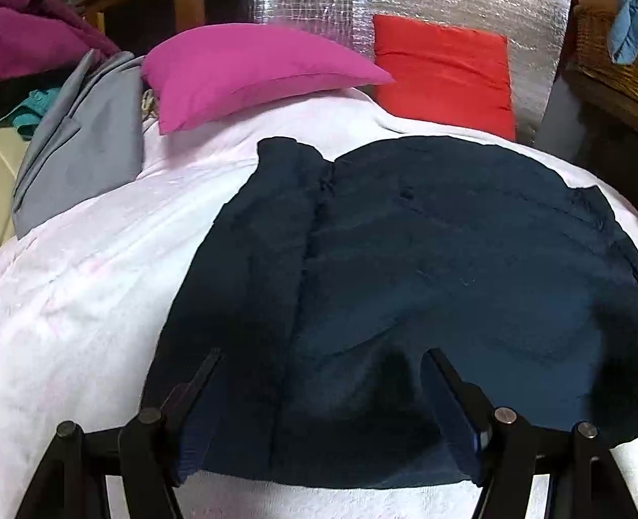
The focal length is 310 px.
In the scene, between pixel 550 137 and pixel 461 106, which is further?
pixel 550 137

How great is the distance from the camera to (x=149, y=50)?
0.65 meters

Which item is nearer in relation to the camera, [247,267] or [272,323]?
[272,323]

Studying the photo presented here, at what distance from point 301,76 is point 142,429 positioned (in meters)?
0.51

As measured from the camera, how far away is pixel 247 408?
0.436ft

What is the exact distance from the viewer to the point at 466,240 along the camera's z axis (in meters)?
0.20

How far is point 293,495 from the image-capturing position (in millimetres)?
145

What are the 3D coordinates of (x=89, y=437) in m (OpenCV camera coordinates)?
(-0.066, 0.050, 0.059)

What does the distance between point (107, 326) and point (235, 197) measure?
0.16m

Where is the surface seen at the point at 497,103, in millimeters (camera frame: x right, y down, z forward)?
(481, -429, 665)

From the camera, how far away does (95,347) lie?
0.21 m

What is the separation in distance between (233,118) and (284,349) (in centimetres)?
47.1

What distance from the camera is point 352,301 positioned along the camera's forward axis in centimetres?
17.0

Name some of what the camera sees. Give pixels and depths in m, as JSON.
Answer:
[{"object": "navy garment", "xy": [426, 289], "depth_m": 0.172}, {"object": "red cushion", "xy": [447, 71], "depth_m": 0.671}, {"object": "magenta pillow", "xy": [244, 66], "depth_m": 0.398}]

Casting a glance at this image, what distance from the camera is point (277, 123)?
49.9 cm

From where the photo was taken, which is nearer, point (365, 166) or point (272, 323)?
point (272, 323)

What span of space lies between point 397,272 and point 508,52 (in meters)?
0.99

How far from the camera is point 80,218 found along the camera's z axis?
1.194 feet
